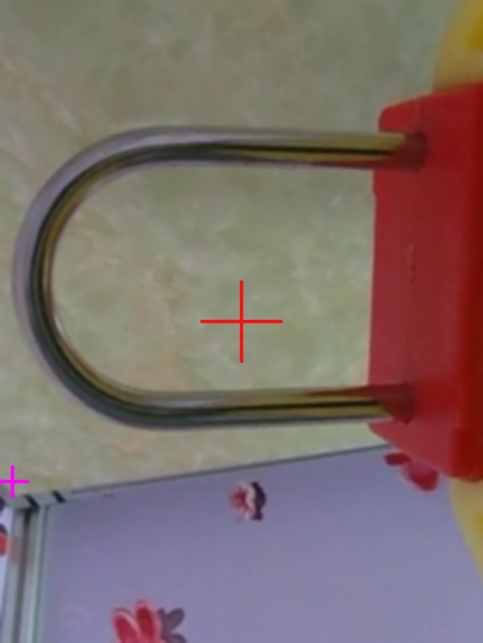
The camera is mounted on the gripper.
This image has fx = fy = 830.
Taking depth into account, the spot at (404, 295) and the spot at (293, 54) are 36.8 centimetres apart.
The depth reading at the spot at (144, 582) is 82.7 centimetres.
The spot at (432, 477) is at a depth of 83.8 centimetres.
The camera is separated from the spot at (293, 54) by 43.3 centimetres.
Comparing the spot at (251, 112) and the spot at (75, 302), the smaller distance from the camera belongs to the spot at (251, 112).
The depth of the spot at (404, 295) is 9.2 centimetres.
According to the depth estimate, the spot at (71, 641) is 80.4 centimetres from the camera.
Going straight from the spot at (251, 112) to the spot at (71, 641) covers 57.5 centimetres.
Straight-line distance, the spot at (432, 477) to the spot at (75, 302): 43.2 centimetres.
